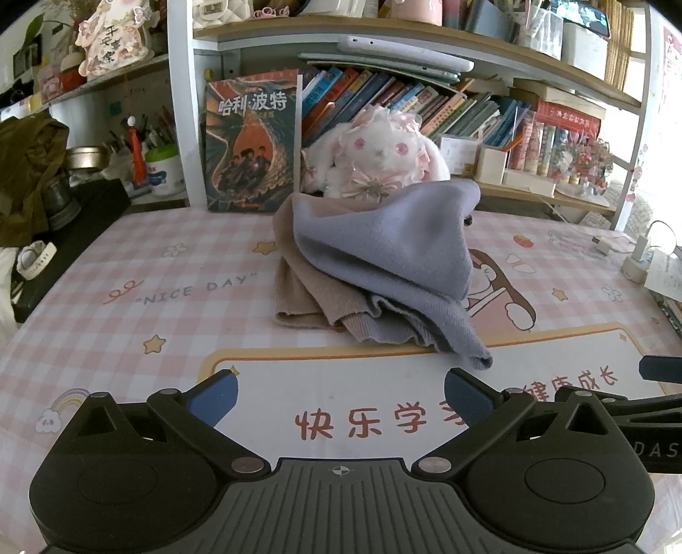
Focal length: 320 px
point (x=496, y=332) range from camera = 31.0 centimeters
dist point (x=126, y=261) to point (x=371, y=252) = 38.0 centimeters
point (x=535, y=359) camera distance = 27.7 centimeters
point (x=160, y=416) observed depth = 7.3 centimeters
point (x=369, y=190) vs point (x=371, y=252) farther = point (x=369, y=190)
